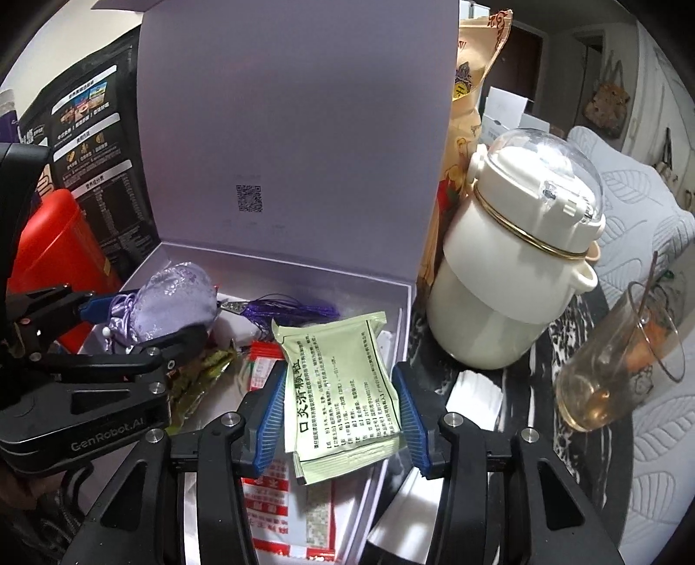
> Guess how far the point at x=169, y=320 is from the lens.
It's 12.8 centimeters away.
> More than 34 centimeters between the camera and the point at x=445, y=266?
no
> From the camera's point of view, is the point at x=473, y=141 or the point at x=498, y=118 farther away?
The point at x=498, y=118 is further.
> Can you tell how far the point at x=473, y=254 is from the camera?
Around 13.2 centimeters.
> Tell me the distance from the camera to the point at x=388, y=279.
I'd estimate 16.9 centimeters.
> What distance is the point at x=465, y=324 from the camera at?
The point at x=465, y=324 sits about 15.7 centimeters away.
